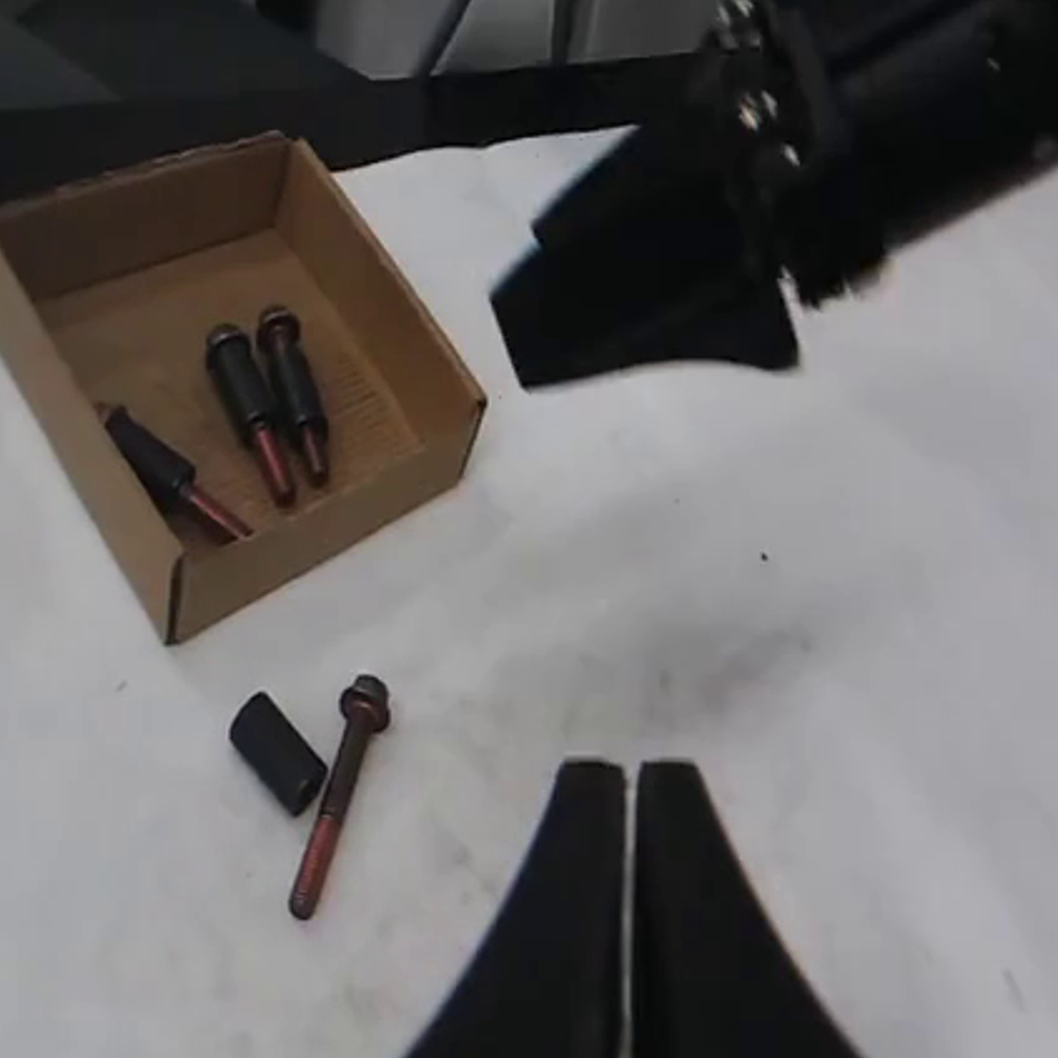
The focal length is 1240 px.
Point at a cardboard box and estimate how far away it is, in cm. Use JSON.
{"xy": [109, 274], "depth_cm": 46.7}
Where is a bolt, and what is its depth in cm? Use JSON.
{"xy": [364, 703], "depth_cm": 39.6}
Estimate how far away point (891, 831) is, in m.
0.440
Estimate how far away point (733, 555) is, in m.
0.495
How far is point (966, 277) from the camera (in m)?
0.661
